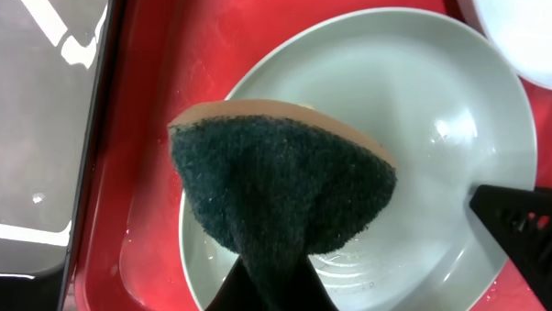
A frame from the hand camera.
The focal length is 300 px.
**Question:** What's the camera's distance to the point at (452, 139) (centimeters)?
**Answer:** 16.2 cm.

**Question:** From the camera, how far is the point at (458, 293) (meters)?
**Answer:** 0.179 m.

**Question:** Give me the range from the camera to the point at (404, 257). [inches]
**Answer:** 6.9 in.

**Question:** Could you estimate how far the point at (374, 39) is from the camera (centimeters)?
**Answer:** 13.4 cm.

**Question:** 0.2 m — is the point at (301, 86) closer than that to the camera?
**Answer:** Yes.

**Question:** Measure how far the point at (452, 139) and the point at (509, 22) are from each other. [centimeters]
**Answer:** 6.5 cm.

